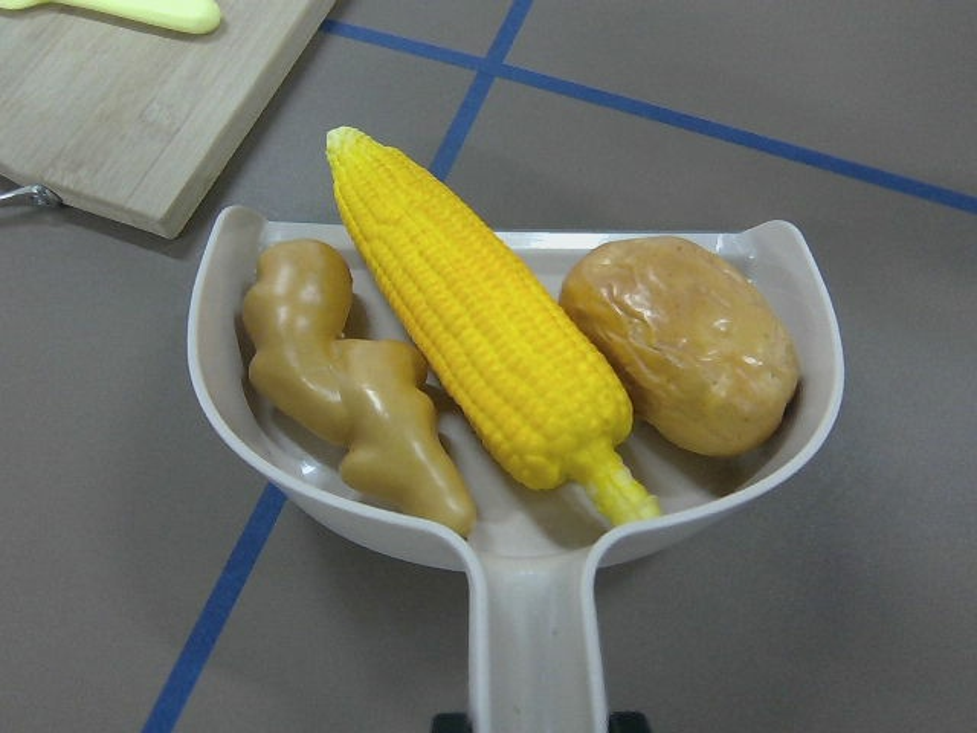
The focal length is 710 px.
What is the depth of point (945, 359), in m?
0.306
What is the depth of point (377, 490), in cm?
22.2
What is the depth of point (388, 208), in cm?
25.4
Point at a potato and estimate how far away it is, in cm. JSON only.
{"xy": [696, 344], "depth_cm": 22.5}
